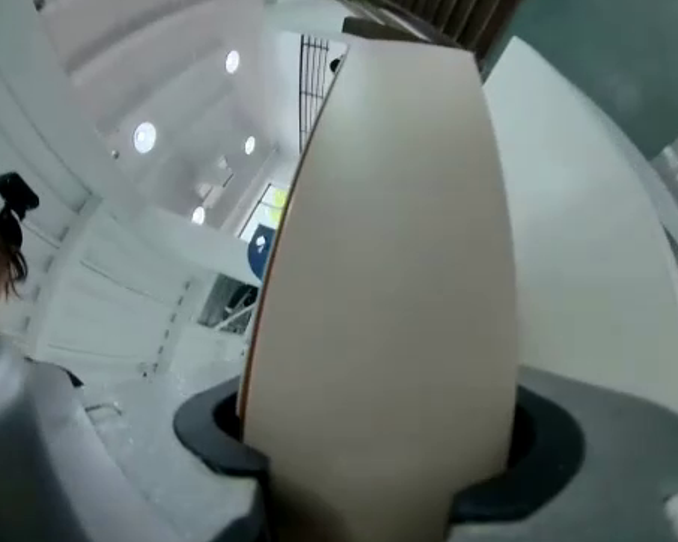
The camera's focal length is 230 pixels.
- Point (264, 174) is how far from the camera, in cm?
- Roughly 885.8 cm.
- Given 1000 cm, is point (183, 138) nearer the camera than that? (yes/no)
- Yes.
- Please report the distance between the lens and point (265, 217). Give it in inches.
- Roughly 347.6 in.
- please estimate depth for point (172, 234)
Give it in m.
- Roughly 1.657 m.
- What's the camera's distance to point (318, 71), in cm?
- Roughly 513.8 cm.
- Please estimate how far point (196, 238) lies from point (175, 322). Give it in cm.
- Roughly 204.2 cm.
